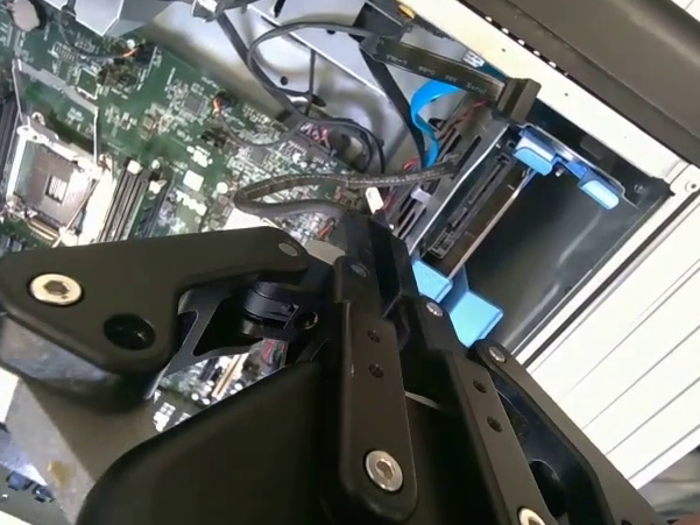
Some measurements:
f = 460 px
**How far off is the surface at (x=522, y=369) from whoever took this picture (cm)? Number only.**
11.7

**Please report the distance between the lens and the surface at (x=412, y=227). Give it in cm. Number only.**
25.0

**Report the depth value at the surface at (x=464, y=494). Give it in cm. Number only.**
7.4

